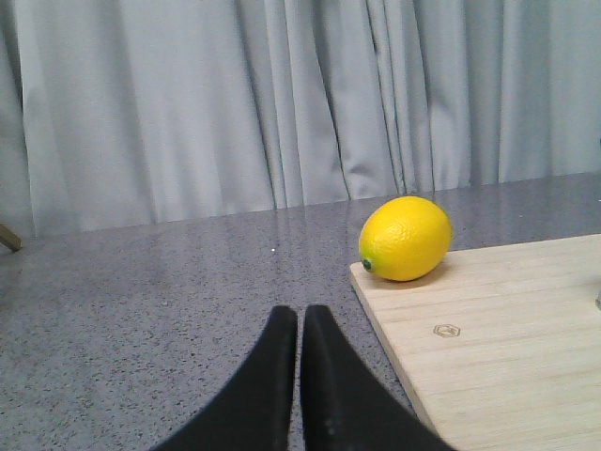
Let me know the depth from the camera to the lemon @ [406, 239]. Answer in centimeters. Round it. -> 36 centimeters
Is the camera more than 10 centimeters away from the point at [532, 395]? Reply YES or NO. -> YES
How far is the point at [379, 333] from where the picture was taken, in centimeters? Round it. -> 33 centimeters
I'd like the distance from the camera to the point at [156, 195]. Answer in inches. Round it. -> 29 inches
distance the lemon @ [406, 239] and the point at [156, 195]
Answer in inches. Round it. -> 20 inches
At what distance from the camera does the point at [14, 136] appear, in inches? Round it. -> 27 inches
